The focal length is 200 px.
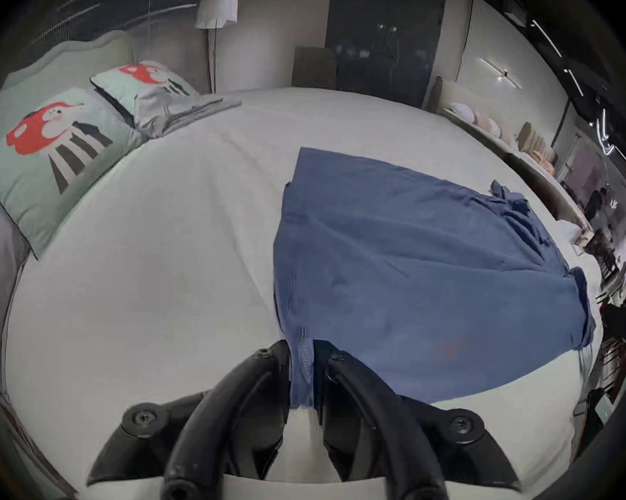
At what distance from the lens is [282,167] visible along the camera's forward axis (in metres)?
0.265

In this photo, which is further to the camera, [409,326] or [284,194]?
[284,194]

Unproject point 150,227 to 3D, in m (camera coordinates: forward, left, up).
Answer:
(0.182, 0.186, 0.028)

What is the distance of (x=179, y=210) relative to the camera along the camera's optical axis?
0.201 m

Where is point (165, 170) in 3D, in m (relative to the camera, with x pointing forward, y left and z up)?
(0.261, 0.242, 0.135)

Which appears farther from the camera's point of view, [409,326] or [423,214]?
[423,214]

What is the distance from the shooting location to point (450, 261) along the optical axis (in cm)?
18.6

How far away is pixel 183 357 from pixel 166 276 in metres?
0.076

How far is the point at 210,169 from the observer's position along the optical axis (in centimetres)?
25.9

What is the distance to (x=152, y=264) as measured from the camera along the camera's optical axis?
0.154m

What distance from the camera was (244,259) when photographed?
6.61 inches

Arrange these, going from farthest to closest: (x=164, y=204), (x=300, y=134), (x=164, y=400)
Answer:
(x=300, y=134), (x=164, y=204), (x=164, y=400)

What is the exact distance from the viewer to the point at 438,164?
350 millimetres

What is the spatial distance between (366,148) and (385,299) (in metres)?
0.292

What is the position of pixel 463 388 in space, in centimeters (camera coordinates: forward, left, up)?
(11.9, -13.8, -12.3)

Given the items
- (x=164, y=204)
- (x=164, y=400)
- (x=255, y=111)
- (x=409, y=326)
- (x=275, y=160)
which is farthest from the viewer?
(x=255, y=111)

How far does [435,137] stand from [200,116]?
72.0 cm

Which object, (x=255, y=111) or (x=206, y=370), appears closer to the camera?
(x=206, y=370)

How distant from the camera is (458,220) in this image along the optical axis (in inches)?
9.12

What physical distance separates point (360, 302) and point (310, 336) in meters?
0.051

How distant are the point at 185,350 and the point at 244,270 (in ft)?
0.264

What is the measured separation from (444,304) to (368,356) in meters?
0.095

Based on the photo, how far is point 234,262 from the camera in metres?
0.164
